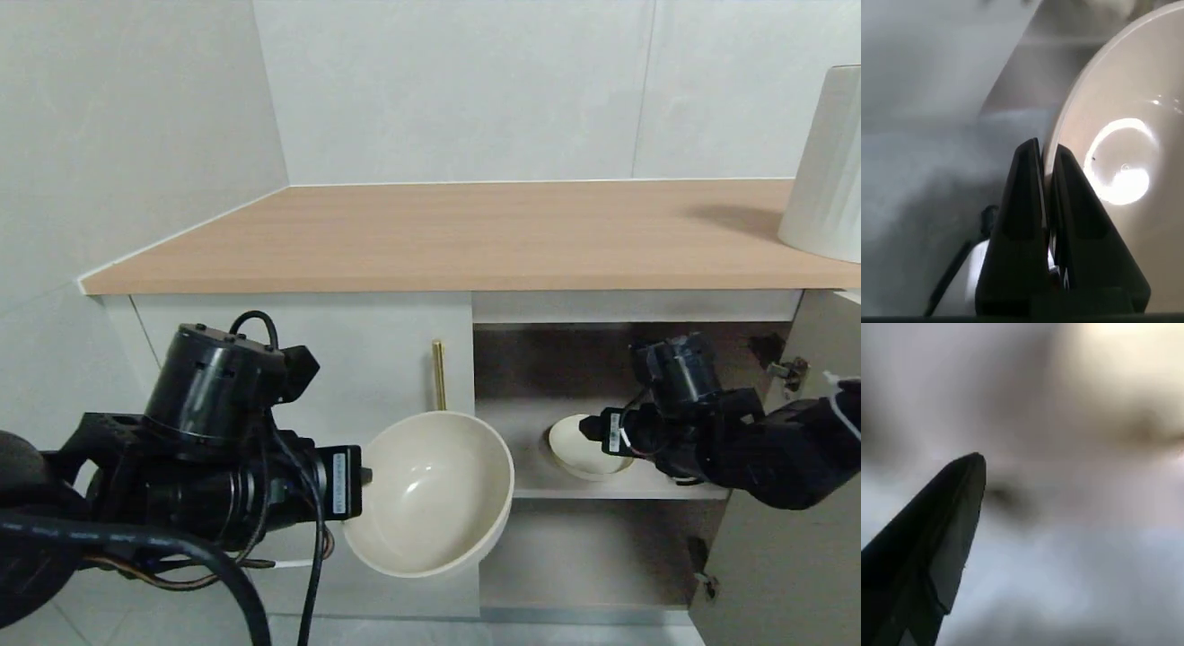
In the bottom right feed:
Distance of the smaller bowl at [1163, 349] from the lens? (Unit: millimetres) Roughly is fine. -> approximately 294 millimeters
What is the distance between the camera and pixel [1030, 452]? (Unit: millimetres) Roughly is fine. -> approximately 316 millimeters
Tell me the distance from the viewpoint to pixel [1027, 461]. (Unit: millimetres) Roughly is fine. -> approximately 315 millimeters
